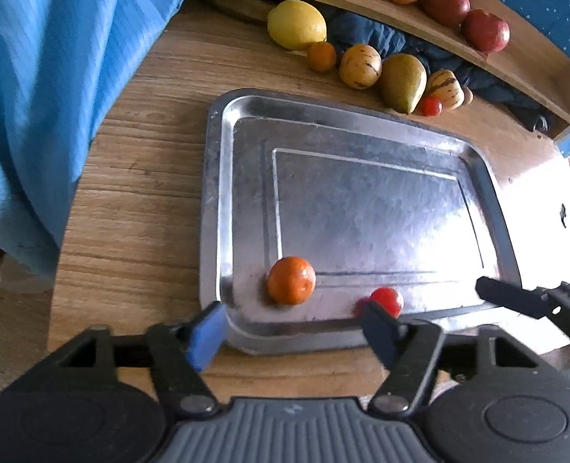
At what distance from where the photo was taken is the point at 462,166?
321 mm

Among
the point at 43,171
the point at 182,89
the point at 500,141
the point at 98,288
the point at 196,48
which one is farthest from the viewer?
the point at 500,141

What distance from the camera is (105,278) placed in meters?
0.18

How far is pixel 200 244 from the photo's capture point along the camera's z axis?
0.19 m

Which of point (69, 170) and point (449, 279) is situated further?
point (449, 279)

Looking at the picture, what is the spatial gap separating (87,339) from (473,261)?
0.994 ft

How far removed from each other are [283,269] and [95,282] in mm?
117

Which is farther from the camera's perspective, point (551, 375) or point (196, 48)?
point (196, 48)

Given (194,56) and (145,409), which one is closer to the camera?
(145,409)

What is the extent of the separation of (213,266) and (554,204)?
0.48 meters

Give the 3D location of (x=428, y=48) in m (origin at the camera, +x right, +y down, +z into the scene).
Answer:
(0.177, -0.228, 0.337)

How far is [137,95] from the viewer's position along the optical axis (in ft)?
0.78

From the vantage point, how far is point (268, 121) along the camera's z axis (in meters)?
0.26

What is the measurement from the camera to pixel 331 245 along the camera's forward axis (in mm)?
236

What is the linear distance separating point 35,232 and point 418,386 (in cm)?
35.6

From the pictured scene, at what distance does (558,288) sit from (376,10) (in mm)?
324

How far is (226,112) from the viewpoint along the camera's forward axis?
0.24 meters

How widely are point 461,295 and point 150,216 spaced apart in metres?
0.25

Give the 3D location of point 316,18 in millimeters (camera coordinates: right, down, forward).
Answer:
(31, -215, 284)

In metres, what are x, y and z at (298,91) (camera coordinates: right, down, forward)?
(0.012, -0.132, 0.293)

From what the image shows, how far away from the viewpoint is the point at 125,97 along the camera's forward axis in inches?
9.24

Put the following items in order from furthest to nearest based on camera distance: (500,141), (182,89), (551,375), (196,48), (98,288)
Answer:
(500,141) → (196,48) → (182,89) → (98,288) → (551,375)

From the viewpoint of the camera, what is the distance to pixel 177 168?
224 mm
